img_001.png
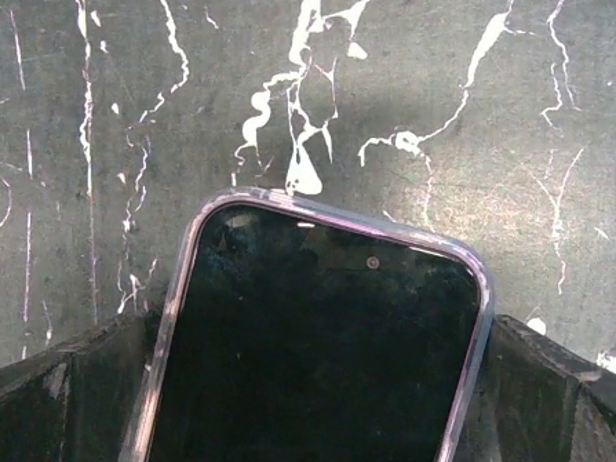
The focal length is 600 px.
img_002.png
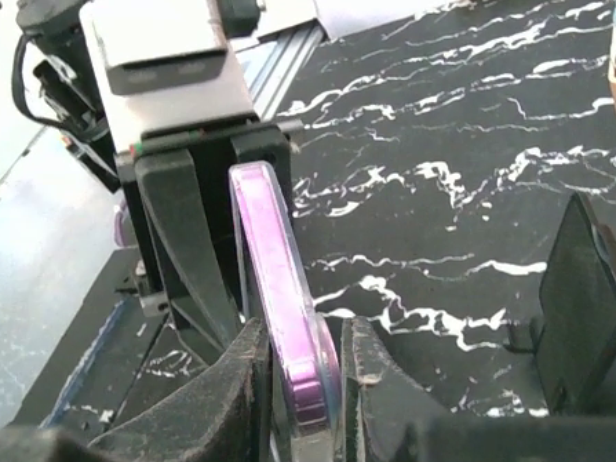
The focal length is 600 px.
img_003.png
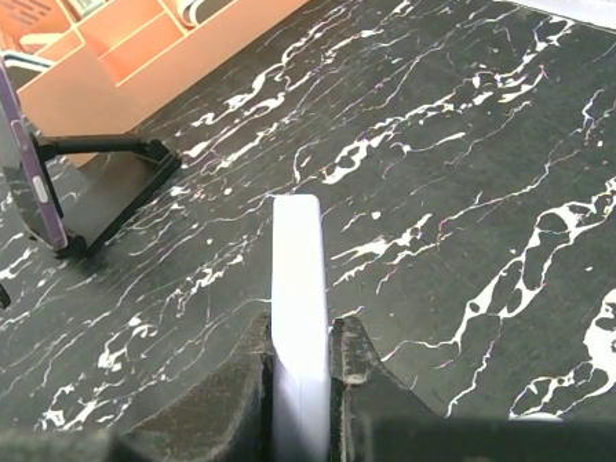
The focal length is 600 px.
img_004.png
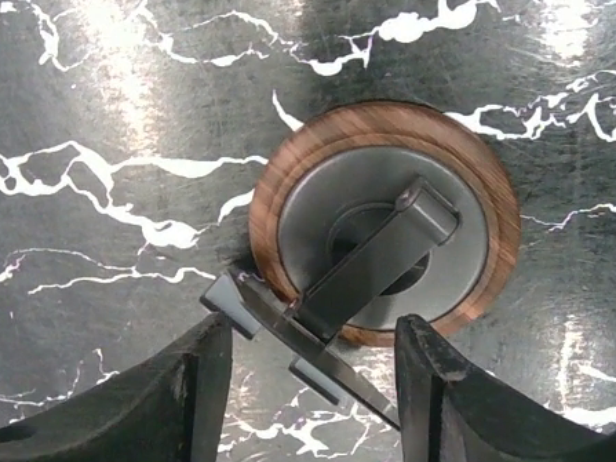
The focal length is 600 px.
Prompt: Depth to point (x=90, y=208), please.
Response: 227 mm

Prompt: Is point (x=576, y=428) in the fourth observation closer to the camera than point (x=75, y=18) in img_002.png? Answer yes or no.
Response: Yes

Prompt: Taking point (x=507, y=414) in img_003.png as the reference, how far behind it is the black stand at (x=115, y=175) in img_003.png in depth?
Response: 292 mm

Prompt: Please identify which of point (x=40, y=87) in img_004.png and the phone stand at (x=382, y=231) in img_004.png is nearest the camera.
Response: The phone stand at (x=382, y=231) in img_004.png

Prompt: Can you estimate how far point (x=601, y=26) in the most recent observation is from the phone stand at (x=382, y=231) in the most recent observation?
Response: 89 mm

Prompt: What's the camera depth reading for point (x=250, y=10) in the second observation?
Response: 216 mm

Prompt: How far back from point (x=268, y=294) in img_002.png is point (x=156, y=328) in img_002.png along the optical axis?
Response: 360 mm

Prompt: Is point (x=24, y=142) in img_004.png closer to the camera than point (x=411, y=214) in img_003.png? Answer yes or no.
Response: Yes

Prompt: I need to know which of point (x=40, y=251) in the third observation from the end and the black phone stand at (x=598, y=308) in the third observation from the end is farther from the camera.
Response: Point (x=40, y=251) in the third observation from the end

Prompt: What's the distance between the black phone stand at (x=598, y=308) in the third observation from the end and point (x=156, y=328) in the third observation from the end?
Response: 372 mm

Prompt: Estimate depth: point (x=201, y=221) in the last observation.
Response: 223 mm

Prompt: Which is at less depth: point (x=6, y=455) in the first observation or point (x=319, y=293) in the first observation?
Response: Point (x=6, y=455) in the first observation

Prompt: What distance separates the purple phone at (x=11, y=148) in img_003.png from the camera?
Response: 442 mm

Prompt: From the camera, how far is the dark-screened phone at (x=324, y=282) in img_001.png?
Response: 146 mm

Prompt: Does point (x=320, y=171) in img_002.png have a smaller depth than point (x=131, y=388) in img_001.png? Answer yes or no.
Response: No

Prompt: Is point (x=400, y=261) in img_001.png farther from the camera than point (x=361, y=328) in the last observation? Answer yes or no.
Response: No

